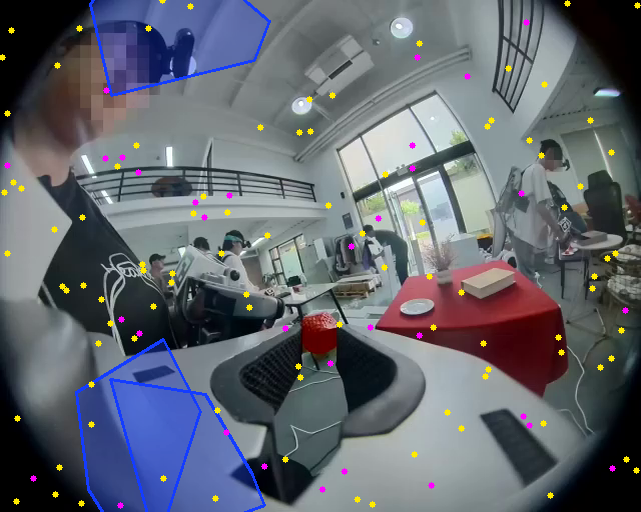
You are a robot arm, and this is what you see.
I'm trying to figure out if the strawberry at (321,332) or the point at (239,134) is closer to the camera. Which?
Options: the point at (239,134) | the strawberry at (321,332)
the strawberry at (321,332)
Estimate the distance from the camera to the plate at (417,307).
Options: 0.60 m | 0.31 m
0.60 m
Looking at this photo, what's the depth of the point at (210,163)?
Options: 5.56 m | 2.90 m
2.90 m
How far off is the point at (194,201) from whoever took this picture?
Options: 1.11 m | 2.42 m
2.42 m
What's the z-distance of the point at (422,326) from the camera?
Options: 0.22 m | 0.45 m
0.45 m
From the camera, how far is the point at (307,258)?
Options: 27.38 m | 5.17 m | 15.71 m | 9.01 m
5.17 m
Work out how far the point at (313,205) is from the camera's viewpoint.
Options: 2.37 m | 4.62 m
4.62 m
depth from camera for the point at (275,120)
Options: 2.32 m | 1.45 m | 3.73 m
3.73 m
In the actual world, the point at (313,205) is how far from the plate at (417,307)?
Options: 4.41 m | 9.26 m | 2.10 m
4.41 m
